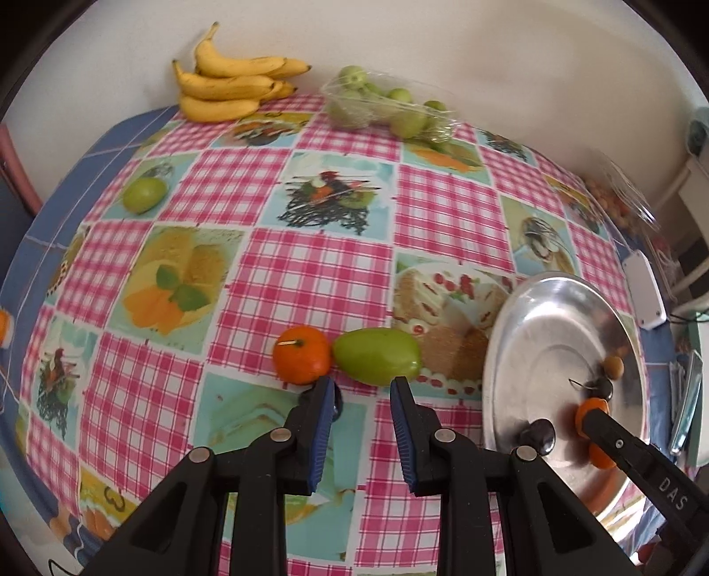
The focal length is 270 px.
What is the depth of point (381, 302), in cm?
20.0
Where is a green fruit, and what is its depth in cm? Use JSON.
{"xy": [372, 355], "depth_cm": 15.1}
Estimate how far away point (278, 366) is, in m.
0.151
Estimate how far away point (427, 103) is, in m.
0.302
